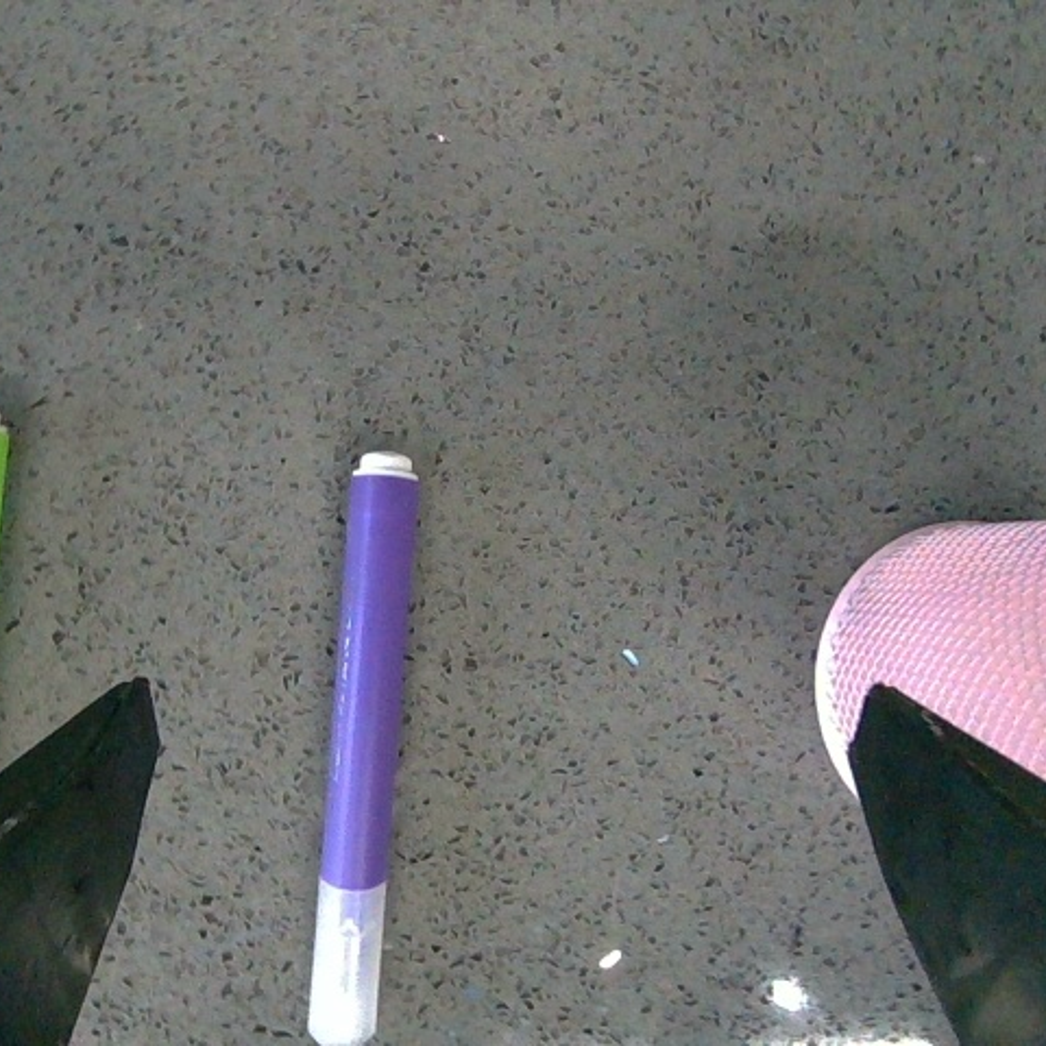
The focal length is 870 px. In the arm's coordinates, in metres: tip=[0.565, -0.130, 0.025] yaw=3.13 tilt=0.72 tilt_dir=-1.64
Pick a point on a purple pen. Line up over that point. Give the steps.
Purple pen: pixel (384, 495)
Spot straight below the gripper: (422, 711)
Offset right in the image ≈ -0.011 m
Offset up in the image ≈ 0.048 m
Image right, in the arm's axes = (cos(yaw), sin(yaw)) = (cos(3.13), sin(3.13)) = (-1.000, 0.012)
Image up, in the arm's axes = (-sin(yaw), cos(yaw)) = (-0.012, -1.000)
Move = offset right × image right + offset up × image up = -0.011 × (-1.000, 0.012) + 0.048 × (-0.012, -1.000) = (0.010, -0.048) m
Goal = tip + move = (0.565, -0.130) + (0.010, -0.048) = (0.575, -0.178) m
Distance to move = √(0.010² + (-0.048)²) = 0.049 m
Lined up before the move (within 0.02 m)? 0.049 ≥ 0.02, so no
